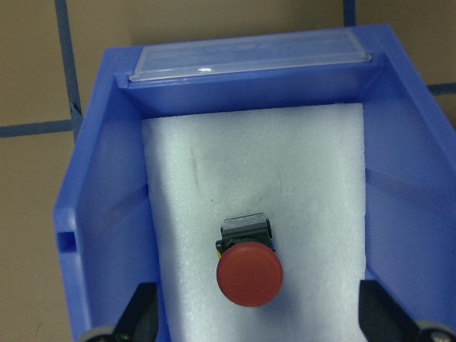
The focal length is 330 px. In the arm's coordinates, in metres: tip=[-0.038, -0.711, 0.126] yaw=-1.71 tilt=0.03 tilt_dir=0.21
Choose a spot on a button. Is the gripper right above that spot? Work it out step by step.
Button: pixel (249, 273)
Going straight down, the gripper lands at: (252, 269)
Offset right in the picture ≈ -0.002 m
Offset up in the picture ≈ -0.003 m
Picture right, in the arm's axes = (cos(yaw), sin(yaw)) = (cos(-1.71), sin(-1.71)) = (-0.139, -0.990)
Picture up, in the arm's axes = (-sin(yaw), cos(yaw)) = (0.990, -0.139)
Move = offset right × picture right + offset up × picture up = -0.002 × (-0.139, -0.990) + (-0.003) × (0.990, -0.139) = (-0.003, 0.002) m
New position = tip + move = (-0.038, -0.711) + (-0.003, 0.002) = (-0.041, -0.709) m
Distance to move = √((-0.003)² + 0.002²) = 0.004 m
Lined up (within 0.02 m)? 0.004 < 0.02, so yes
